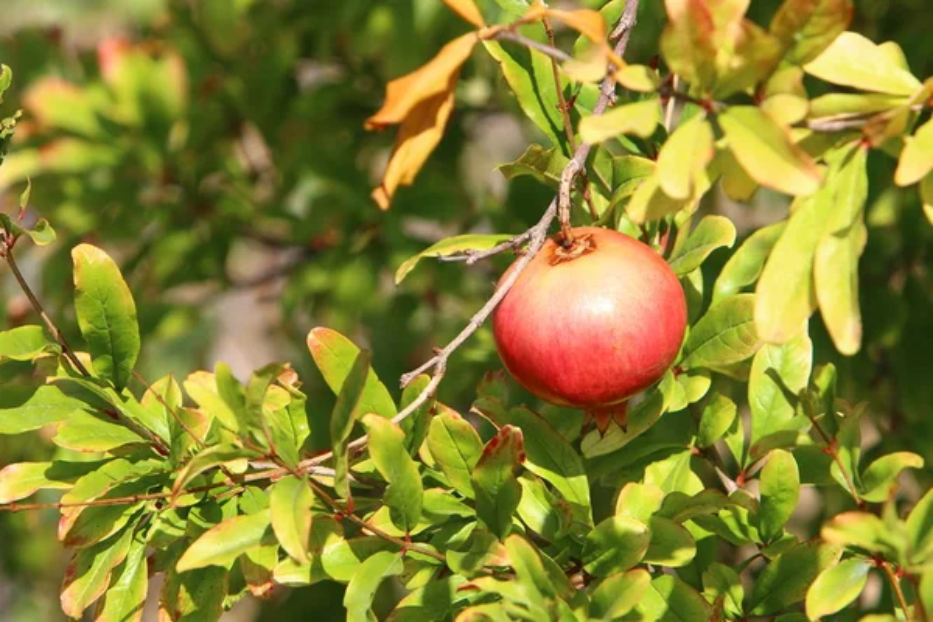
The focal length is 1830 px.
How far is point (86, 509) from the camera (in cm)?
73.3
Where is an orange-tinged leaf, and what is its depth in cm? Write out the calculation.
Pixel: (414, 145)
Edges: (378, 204), (448, 90)
Span in the image = sqrt((448 - 378)^2 + (204 - 90)^2) = 134 px
Actual span: about 5.4 cm
Depth = focal length * actual span / span in the image = 1830 * 5.4 / 134 = 73.7 cm
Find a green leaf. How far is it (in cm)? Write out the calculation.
Pixel: (843, 249)
Edges: (837, 349), (849, 145)
Span in the image = sqrt((849 - 837)^2 + (349 - 145)^2) = 204 px
Actual span: about 7.2 cm
Depth = focal length * actual span / span in the image = 1830 * 7.2 / 204 = 64.6 cm
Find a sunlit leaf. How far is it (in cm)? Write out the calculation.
Pixel: (106, 314)
Edges: (87, 244), (123, 386)
Span in the image = sqrt((123 - 87)^2 + (386 - 244)^2) = 146 px
Actual span: about 5.9 cm
Depth = focal length * actual span / span in the image = 1830 * 5.9 / 146 = 74.0 cm
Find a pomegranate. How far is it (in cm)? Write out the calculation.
Pixel: (591, 322)
Edges: (515, 378), (667, 266)
Span in the image = sqrt((667 - 515)^2 + (378 - 266)^2) = 189 px
Actual span: about 7.2 cm
Depth = focal length * actual span / span in the image = 1830 * 7.2 / 189 = 69.7 cm
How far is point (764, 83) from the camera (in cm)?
65.9
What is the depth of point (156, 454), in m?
0.752
